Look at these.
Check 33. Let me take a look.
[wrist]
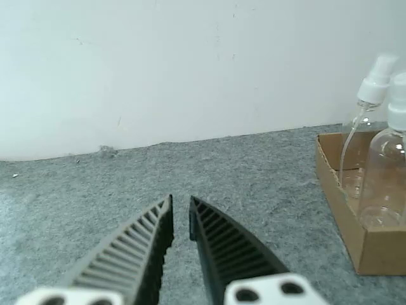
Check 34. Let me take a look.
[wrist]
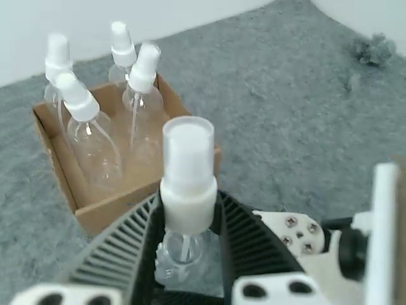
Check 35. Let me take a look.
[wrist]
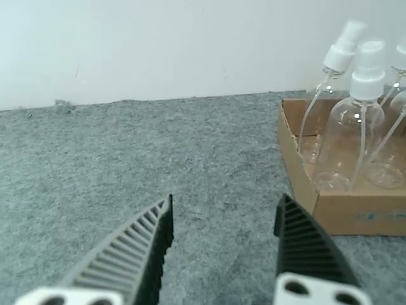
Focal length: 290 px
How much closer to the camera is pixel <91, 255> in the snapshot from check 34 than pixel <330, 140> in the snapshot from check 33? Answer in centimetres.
25.1 centimetres
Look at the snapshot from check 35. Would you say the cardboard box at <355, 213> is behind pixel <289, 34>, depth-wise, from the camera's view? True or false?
false
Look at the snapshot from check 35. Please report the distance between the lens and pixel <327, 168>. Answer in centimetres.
30.3 centimetres
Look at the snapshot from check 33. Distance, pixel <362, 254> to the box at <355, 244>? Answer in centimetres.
1.2 centimetres
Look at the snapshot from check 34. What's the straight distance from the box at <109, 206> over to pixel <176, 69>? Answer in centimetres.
28.8 centimetres
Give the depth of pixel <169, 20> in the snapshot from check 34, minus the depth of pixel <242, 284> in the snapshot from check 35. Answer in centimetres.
29.5 centimetres
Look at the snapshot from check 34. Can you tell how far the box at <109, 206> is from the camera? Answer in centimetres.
26.2 centimetres
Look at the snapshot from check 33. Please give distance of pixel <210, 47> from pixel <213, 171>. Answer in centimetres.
18.2 centimetres
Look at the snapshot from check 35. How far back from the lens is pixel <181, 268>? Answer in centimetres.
23.5 centimetres
